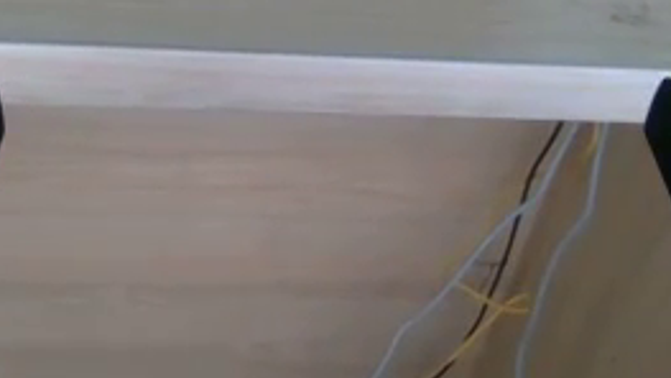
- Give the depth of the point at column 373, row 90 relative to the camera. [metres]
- about 0.225 m
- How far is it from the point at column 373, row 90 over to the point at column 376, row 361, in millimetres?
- about 868 mm
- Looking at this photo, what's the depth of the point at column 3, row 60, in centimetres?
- about 20.1 cm
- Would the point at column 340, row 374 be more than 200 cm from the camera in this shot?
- no
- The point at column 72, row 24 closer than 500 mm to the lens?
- yes
